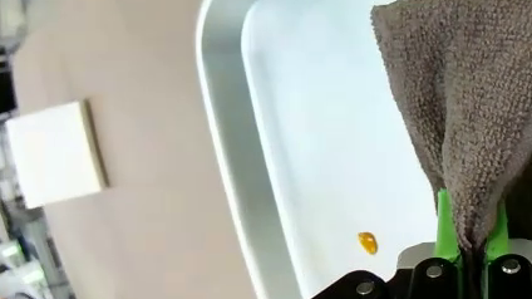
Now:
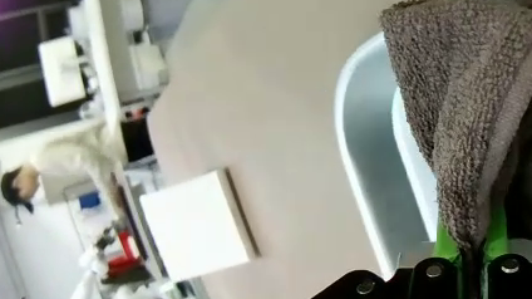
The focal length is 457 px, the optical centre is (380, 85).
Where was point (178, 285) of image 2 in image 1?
[22, 250]
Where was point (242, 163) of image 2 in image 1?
[104, 97]
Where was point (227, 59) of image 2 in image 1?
out of view
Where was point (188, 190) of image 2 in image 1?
[51, 118]
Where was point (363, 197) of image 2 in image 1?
[212, 100]
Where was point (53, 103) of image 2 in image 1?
out of view
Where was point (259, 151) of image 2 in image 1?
[121, 79]
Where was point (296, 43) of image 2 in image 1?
out of view
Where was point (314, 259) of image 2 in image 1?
[161, 180]
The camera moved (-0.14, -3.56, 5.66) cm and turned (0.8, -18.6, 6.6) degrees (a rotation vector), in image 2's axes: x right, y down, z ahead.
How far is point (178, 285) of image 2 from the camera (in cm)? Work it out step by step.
Match in image 1: (22, 250)
Lens distortion: too large to triangulate
Estimated depth: about 214.3 cm
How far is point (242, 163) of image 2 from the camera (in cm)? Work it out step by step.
Match in image 1: (104, 97)
Lens distortion: too large to triangulate
Estimated depth: about 42.0 cm
